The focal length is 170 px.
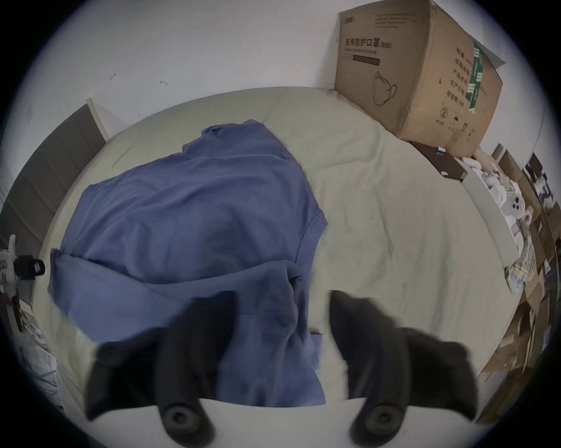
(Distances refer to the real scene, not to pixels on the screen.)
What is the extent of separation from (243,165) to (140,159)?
1.116ft

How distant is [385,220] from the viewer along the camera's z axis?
20.1cm

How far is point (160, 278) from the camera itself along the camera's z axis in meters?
0.188

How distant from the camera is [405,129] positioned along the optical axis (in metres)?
0.337

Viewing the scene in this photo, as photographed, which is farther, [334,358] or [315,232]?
[315,232]

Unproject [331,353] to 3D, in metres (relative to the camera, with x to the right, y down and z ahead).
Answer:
(0.049, 0.123, 0.121)

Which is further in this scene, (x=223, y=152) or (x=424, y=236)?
(x=223, y=152)

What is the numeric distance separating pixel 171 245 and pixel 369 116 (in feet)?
2.131

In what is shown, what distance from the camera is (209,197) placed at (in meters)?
0.211

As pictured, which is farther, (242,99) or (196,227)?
(242,99)

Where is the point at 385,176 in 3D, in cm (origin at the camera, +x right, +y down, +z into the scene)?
(19.0, -8.6, 25.3)

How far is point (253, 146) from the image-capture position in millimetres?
276

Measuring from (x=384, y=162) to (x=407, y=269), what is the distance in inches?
8.71

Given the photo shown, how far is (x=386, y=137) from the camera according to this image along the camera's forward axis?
349 mm

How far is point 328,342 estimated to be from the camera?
0.128 m

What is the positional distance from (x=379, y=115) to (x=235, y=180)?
53.9 centimetres

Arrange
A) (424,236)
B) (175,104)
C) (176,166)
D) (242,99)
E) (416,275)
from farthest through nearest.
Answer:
(175,104) → (242,99) → (176,166) → (424,236) → (416,275)

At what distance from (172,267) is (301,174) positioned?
23.1 centimetres

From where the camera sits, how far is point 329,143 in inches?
11.96

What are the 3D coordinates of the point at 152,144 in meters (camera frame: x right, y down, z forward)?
(-0.379, -0.236, 0.358)

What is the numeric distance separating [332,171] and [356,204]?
0.072 m

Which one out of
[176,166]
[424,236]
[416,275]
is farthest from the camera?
[176,166]

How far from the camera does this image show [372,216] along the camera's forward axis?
20.5 cm
